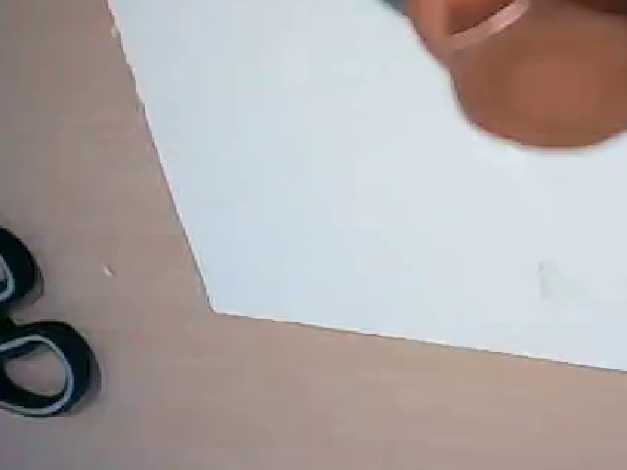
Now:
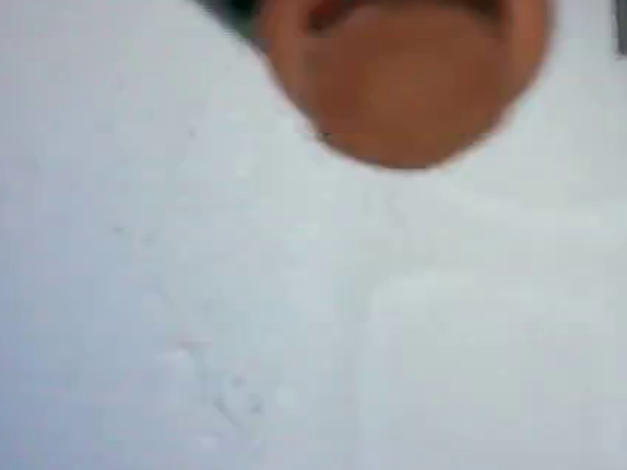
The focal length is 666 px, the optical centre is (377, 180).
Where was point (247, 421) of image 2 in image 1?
out of view
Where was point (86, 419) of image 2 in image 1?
out of view
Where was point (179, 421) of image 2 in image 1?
out of view
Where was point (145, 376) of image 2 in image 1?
out of view
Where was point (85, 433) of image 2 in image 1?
out of view
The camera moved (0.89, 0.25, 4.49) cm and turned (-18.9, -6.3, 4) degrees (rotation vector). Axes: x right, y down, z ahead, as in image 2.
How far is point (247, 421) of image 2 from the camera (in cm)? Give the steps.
Match in image 1: out of view, so can't triangulate
Depth ≈ 24.9 cm
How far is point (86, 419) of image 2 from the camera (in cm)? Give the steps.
Match in image 1: out of view, so can't triangulate
Depth ≈ 23.2 cm
